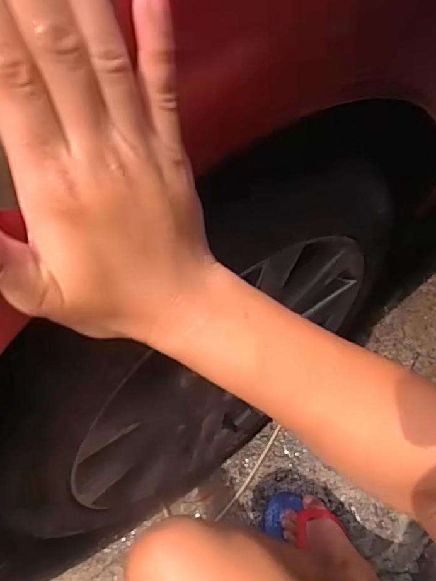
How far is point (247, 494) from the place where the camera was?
35.34 inches

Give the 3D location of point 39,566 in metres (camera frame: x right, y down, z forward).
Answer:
(-0.329, 0.514, 0.883)

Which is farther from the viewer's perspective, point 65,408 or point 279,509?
point 279,509

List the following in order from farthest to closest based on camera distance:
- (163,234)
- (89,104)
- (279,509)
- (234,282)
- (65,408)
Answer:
(279,509) → (65,408) → (234,282) → (163,234) → (89,104)

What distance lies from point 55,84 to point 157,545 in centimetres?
43.9

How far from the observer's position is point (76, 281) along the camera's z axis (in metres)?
0.245

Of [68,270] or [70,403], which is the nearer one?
[68,270]

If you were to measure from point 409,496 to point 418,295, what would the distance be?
810 mm

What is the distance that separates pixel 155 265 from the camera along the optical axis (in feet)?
0.847

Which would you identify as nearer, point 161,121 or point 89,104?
point 89,104

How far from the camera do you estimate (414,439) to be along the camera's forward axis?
0.883 feet

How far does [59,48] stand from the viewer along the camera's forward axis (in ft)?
0.723

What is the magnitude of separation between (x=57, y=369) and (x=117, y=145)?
273 millimetres

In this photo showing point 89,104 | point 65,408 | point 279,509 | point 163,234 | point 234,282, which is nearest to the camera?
point 89,104

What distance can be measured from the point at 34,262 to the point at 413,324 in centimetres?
91.0

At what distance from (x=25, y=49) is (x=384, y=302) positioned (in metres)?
0.883

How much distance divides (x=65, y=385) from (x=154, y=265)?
25.6 cm

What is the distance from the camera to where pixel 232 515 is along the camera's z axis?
2.902ft

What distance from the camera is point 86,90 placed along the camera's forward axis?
0.759 ft

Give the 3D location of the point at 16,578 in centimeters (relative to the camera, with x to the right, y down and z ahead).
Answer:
(-37.3, 54.1, 89.3)

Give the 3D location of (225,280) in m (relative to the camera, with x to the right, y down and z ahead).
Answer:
(0.006, -0.002, 0.282)

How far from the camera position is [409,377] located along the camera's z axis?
0.956ft

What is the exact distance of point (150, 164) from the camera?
25.3 cm
